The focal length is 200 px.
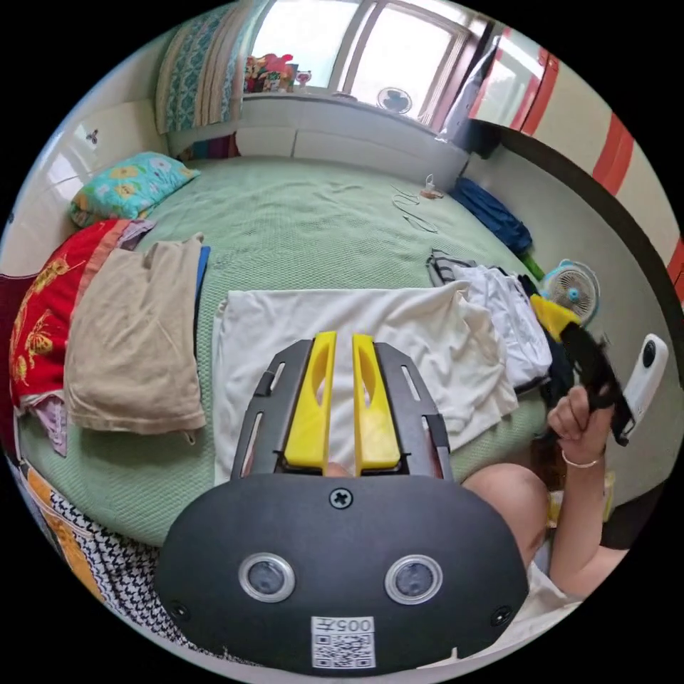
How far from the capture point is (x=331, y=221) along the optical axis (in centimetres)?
59.6

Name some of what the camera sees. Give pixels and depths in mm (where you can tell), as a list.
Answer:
- white shirt (399, 318): 446 mm
- green bed (314, 214): 604 mm
- tan towel (132, 342)

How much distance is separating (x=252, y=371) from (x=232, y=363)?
0.125 ft

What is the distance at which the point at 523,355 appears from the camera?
0.410 m

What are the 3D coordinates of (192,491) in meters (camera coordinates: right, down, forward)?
(-0.241, 0.227, 0.208)

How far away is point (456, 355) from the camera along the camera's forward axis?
0.424m

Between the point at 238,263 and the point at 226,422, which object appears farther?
the point at 238,263

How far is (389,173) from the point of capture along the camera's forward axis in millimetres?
1302

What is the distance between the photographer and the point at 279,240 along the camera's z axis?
487 millimetres

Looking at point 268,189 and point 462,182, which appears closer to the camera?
point 268,189

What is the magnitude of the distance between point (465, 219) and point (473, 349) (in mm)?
1282

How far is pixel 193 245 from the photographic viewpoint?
34.0cm

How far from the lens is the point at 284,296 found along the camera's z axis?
393 mm

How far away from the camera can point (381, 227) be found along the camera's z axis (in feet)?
2.166

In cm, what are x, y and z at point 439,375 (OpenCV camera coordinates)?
(20.5, 5.9, 40.1)

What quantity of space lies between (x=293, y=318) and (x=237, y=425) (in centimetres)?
21.5

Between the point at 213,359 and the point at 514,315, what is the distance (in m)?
0.749

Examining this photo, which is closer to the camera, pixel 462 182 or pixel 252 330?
pixel 252 330
